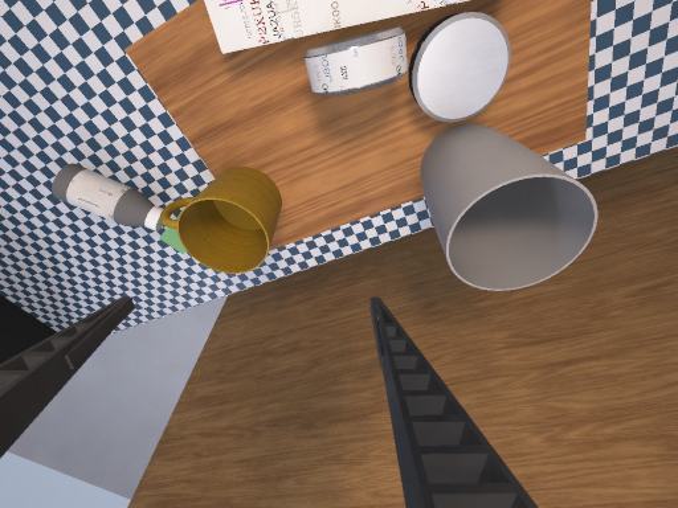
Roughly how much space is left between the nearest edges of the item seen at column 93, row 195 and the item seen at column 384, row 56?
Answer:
9.6 in
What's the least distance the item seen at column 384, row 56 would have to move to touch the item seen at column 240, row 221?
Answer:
4.6 in
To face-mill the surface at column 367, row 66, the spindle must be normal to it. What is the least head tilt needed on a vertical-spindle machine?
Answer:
12 degrees
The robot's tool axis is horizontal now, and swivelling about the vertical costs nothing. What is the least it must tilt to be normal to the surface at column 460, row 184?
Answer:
0 degrees
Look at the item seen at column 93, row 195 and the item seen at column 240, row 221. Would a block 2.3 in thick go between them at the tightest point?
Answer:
No
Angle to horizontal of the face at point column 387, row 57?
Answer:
35 degrees
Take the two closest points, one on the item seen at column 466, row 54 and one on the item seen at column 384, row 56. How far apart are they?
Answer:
0.3 in
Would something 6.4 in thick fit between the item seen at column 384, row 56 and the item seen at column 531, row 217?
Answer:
No
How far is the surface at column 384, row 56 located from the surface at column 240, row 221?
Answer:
10.4 in
